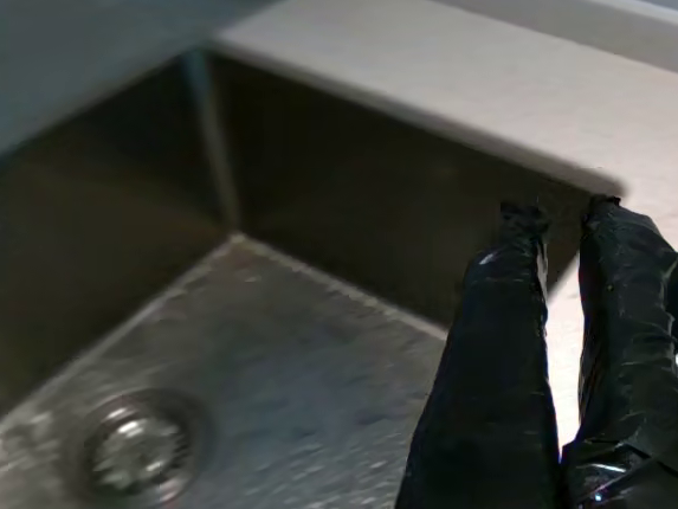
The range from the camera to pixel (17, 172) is 59 cm.
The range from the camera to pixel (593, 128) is 55 cm.
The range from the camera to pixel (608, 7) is 60 cm.
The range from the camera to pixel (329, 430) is 62 cm.
